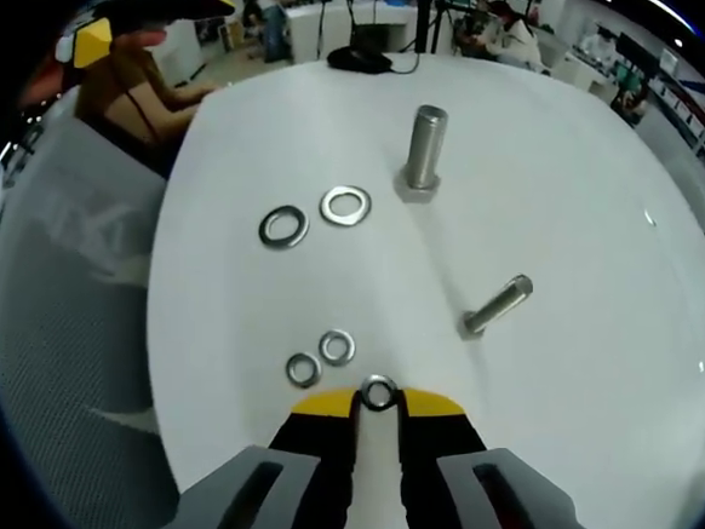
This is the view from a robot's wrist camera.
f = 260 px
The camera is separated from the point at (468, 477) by 1.7in.
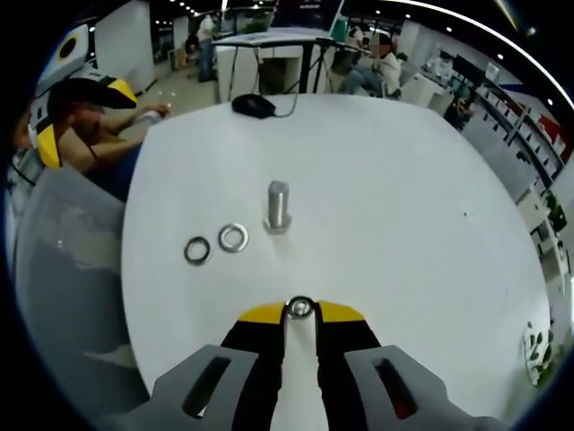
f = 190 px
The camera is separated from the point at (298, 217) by 9.3in.
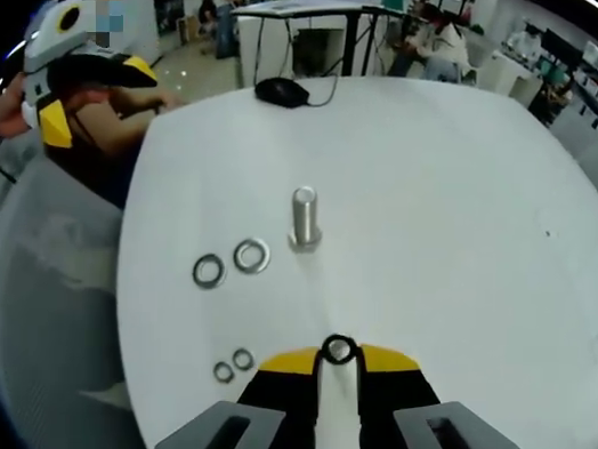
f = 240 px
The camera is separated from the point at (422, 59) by 58.4in.
